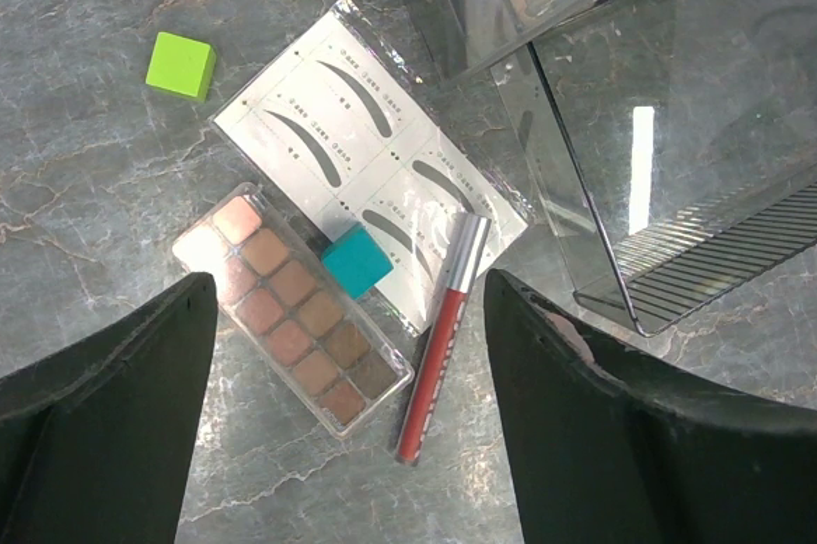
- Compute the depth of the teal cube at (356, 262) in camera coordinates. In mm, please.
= 285
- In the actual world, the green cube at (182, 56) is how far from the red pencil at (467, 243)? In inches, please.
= 6.5
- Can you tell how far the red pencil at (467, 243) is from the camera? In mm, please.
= 312
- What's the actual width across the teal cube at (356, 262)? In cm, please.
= 2.5
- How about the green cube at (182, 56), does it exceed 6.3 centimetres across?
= No
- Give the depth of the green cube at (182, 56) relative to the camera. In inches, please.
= 10.8
